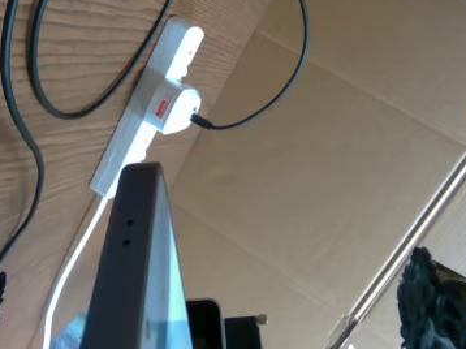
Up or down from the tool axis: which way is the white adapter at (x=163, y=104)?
down
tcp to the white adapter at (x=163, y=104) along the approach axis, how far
0.303 metres
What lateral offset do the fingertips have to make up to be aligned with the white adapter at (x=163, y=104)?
left 0.042 metres
